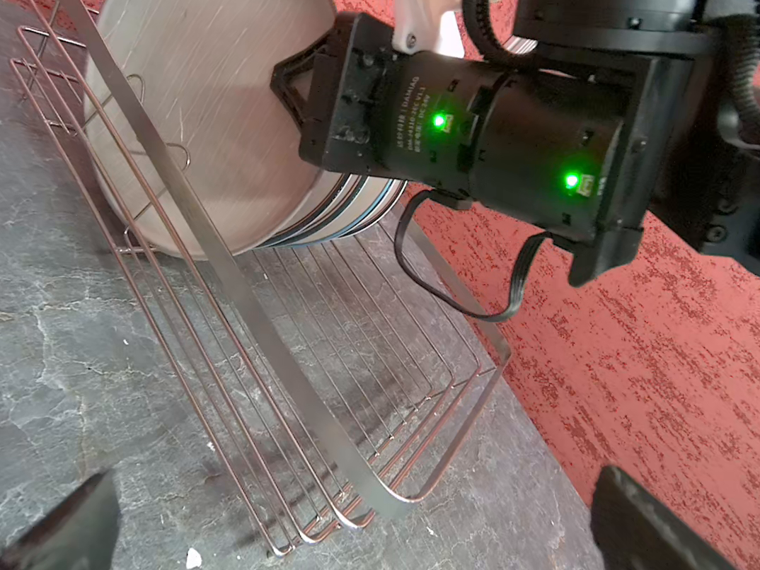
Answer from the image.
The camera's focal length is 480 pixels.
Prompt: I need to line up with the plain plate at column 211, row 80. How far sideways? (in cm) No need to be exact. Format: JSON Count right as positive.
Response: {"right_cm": -10}

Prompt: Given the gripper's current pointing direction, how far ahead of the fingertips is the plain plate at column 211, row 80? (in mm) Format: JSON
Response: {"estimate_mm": 276}

